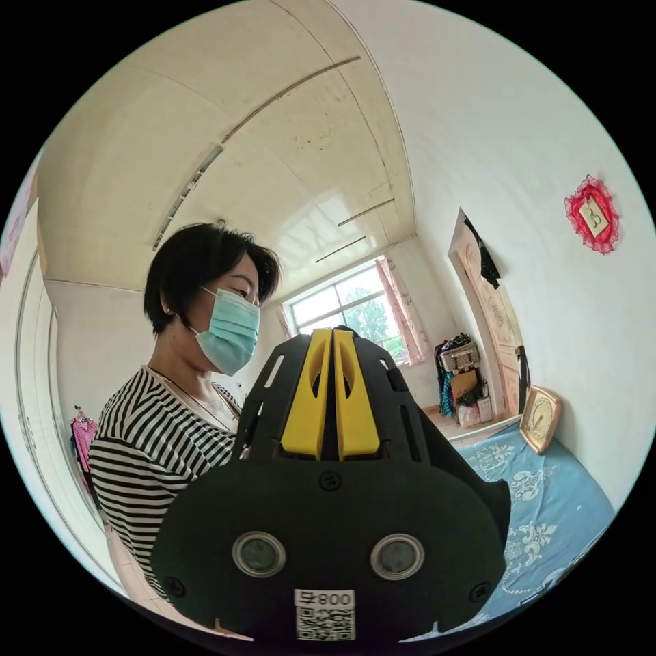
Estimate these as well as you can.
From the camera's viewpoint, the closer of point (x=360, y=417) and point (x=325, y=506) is point (x=325, y=506).
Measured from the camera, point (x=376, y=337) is 341.0 cm away.
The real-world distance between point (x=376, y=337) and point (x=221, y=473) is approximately 347.8 cm.
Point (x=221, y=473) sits 4.3 cm from the camera.
